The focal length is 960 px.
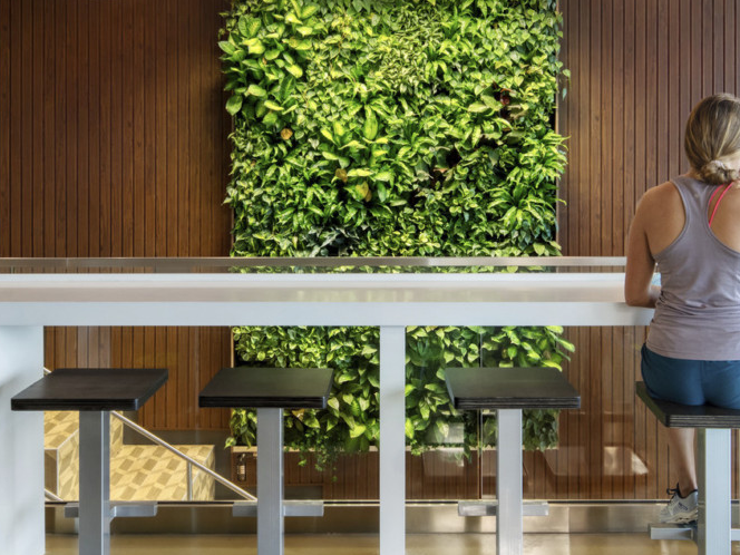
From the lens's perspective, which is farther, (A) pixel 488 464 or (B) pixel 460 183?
(B) pixel 460 183

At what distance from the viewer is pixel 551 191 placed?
6550 mm

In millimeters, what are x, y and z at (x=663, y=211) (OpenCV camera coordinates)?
(753, -174, 2462)

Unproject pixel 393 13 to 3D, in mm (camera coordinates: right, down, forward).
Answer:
(163, -1798, 6386)

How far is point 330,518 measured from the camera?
10.8 feet

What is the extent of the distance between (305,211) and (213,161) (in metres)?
0.89

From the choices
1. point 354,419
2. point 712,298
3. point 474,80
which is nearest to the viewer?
point 712,298

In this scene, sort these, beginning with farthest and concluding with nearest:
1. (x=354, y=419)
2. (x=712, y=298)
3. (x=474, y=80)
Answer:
1. (x=474, y=80)
2. (x=354, y=419)
3. (x=712, y=298)

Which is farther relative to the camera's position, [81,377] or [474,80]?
[474,80]

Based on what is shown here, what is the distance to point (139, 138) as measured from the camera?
686 centimetres

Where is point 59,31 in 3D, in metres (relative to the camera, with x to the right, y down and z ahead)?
(-2.23, -1.77, 6.77)

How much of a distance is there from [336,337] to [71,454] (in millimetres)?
974

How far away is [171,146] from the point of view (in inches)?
270

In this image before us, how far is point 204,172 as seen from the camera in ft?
22.5

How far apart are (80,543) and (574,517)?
154cm

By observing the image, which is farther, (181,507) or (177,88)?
(177,88)

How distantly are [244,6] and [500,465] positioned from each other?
15.0ft

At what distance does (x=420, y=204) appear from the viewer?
6460mm

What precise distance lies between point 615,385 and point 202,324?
4.08 ft

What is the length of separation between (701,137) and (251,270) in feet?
5.31

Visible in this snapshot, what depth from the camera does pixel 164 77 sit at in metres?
6.79

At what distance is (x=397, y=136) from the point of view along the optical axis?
6.34m

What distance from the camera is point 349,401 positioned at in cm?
311
